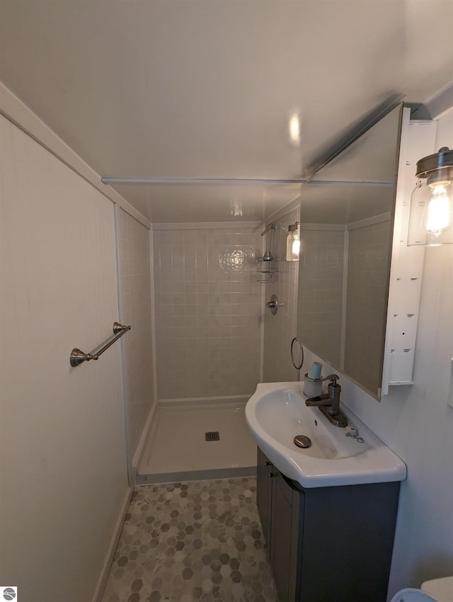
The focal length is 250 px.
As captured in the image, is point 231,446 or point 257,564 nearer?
point 257,564

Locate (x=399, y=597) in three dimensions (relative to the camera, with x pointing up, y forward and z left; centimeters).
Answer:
(-75, 63, -44)

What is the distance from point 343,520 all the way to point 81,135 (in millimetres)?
1629

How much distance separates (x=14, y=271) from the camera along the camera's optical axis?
2.24ft

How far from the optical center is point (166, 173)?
120 cm

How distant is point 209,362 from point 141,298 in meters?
1.06

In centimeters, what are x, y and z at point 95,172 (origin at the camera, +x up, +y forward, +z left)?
(62, 120, 63)

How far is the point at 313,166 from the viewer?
3.75ft

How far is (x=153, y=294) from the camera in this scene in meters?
2.63

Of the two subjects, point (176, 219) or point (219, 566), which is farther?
point (176, 219)

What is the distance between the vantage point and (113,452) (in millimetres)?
1438

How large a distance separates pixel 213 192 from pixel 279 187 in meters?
0.39

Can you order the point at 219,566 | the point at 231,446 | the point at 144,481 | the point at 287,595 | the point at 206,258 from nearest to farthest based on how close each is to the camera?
the point at 287,595
the point at 219,566
the point at 144,481
the point at 231,446
the point at 206,258

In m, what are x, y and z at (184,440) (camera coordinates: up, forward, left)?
(-1.25, 2.21, 0.38)

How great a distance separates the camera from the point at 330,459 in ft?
2.81

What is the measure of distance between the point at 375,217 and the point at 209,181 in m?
0.80

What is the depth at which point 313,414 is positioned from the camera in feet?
4.02

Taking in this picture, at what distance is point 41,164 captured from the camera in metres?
0.80

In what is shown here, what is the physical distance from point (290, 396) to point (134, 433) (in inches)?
49.3

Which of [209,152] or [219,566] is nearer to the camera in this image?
[209,152]

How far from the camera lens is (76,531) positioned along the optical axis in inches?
38.6

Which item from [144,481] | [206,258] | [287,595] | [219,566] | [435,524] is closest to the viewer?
[435,524]

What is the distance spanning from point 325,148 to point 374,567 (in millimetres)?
1562
